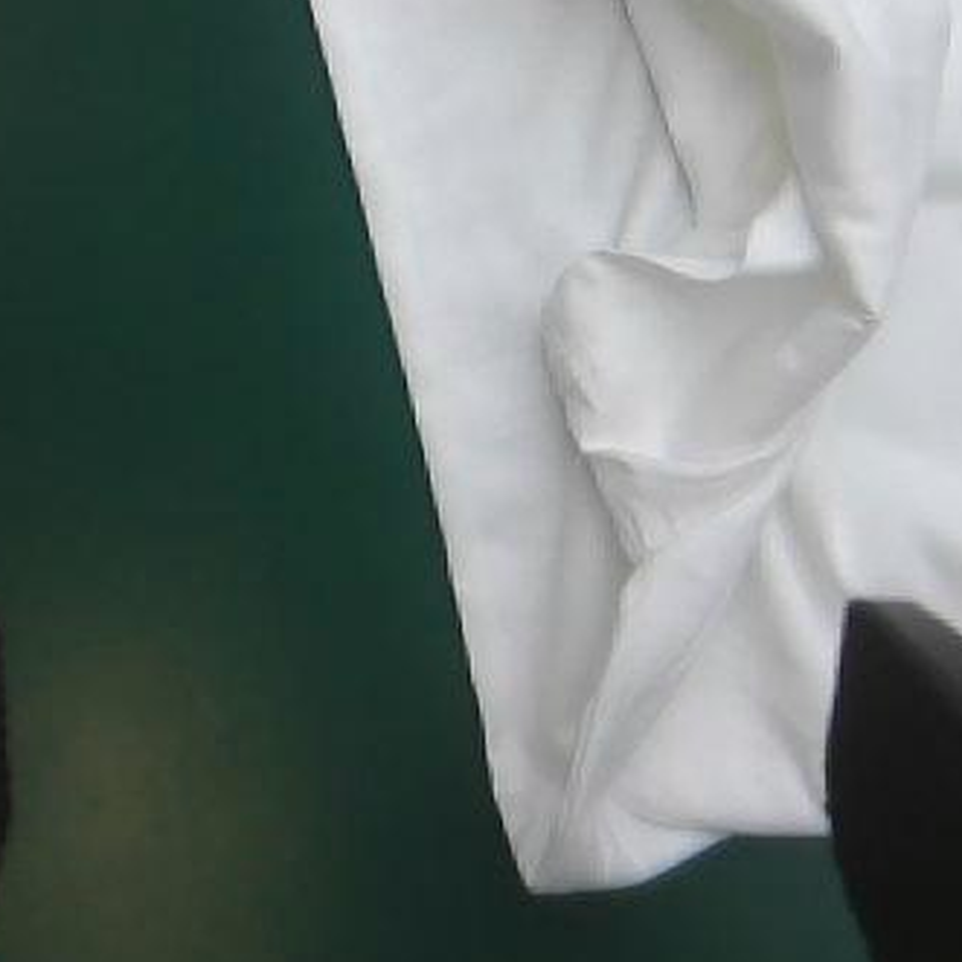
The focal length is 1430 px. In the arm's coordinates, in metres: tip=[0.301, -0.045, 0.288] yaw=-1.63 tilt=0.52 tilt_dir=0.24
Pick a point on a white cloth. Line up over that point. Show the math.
White cloth: at (847, 77)
Where the gripper would land: (582, 573)
Gap right in the picture ≈ 0.060 m
Gap up in the picture ≈ 0.099 m
Picture right, in the arm's axes = (cos(yaw), sin(yaw)) = (cos(-1.63), sin(-1.63)) = (-0.059, -0.998)
Picture up, in the arm's axes = (-sin(yaw), cos(yaw)) = (0.998, -0.059)
Move = gap right × picture right + gap up × picture up = 0.060 × (-0.059, -0.998) + 0.099 × (0.998, -0.059) = (0.095, -0.066) m
Goal = tip + move = (0.301, -0.045) + (0.095, -0.066) = (0.396, -0.111) m
Length of the move = √(0.095² + (-0.066)²) = 0.116 m
Lined up before the move (within 0.02 m)? 0.116 ≥ 0.02, so no
